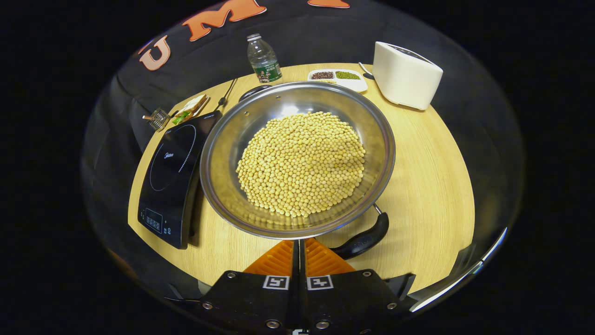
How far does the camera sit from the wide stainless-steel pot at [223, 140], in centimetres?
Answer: 20.1 centimetres.
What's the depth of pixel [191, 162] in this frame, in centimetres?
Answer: 21.9 centimetres.
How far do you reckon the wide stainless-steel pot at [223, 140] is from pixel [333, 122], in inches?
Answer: 6.7 inches.
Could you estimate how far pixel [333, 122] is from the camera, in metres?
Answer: 0.211 metres.
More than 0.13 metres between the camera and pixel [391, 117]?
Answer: Yes.
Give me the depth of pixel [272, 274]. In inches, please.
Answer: 2.9 inches.
